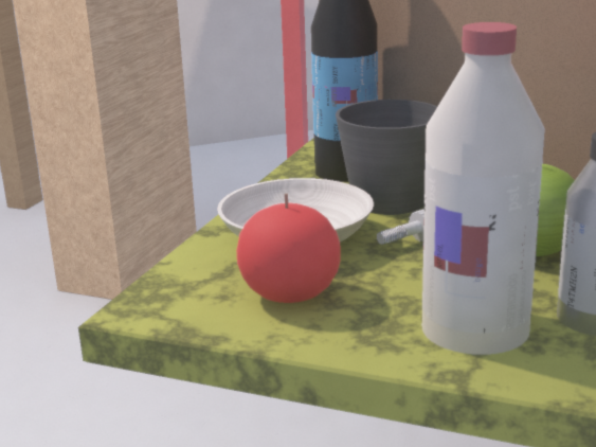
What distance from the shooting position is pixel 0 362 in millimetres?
2348

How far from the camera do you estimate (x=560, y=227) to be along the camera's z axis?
675mm

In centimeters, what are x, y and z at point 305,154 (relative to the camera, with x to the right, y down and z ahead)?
(0.7, -7.0, 95.9)

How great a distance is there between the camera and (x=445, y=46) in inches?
32.58

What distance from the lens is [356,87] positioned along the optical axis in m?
0.845

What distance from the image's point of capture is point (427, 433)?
6.579 ft

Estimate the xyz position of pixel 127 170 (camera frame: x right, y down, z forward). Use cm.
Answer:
(-46.8, -14.7, 259.0)

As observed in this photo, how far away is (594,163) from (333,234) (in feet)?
0.569

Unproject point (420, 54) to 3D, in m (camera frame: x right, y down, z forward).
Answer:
(0.110, -0.151, 0.850)

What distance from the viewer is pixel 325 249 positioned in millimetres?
624

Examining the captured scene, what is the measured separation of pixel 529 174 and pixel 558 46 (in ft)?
0.796

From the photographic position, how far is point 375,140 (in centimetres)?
76.4

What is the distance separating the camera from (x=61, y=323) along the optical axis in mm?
2532

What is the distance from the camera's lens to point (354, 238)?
2.470ft

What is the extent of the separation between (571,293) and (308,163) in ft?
1.264
